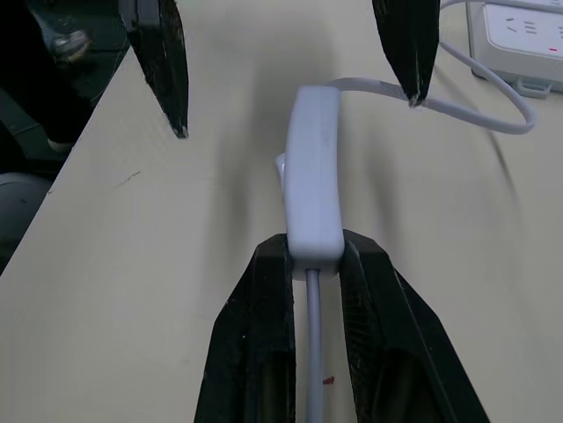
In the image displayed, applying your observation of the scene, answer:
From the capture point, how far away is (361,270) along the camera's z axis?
7.3 centimetres

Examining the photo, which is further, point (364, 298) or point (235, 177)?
point (235, 177)

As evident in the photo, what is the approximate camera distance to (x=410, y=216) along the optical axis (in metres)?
0.20

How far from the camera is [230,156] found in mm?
219

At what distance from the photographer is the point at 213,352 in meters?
0.06

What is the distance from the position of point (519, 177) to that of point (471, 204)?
4.4cm

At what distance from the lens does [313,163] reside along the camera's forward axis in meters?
0.10

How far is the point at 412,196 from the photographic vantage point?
21.0cm

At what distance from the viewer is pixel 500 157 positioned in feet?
0.76

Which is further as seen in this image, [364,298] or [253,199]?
[253,199]

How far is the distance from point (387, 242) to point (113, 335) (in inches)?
5.78

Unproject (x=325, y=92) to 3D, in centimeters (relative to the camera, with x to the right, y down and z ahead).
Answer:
(1.5, -3.7, 10.8)

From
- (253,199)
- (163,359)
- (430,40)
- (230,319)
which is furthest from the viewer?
(253,199)

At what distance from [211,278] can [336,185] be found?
106 mm

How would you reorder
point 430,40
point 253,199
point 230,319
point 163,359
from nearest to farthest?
point 230,319, point 430,40, point 163,359, point 253,199

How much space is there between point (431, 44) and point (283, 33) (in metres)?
0.22

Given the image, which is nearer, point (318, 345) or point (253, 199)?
point (318, 345)

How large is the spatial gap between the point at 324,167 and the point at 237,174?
124 millimetres

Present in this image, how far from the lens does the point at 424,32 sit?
101mm

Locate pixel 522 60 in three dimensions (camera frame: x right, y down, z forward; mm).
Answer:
(180, -110, 251)

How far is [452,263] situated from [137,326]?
0.544 feet

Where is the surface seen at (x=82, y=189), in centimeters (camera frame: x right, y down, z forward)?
(-11.5, -1.3, 20.3)

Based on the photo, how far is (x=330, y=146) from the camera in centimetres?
9.9
